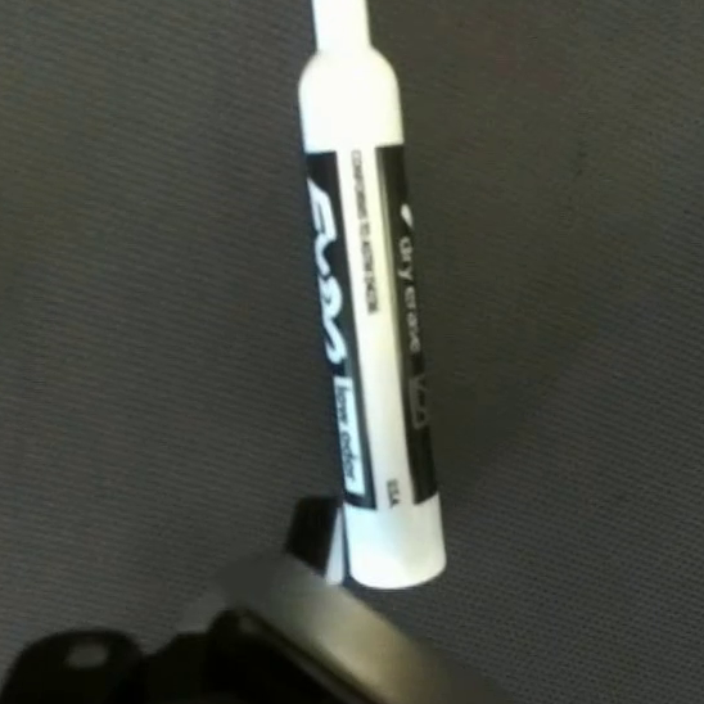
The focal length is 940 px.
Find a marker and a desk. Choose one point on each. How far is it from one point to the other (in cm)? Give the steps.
Marker: pixel (374, 319), depth ≈ 16.2 cm
Desk: pixel (16, 255), depth ≈ 16.7 cm
Gap in the image plane ≈ 6.5 cm
Depth gap = 16.7 − 16.2 = 0.5 cm
Total distance = √(gap in the image plane² + depth gap²) = √(6.5² + 0.5²) = 6.5 cm
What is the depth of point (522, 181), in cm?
17.8
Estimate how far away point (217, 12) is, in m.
0.163
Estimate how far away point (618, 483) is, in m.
0.197
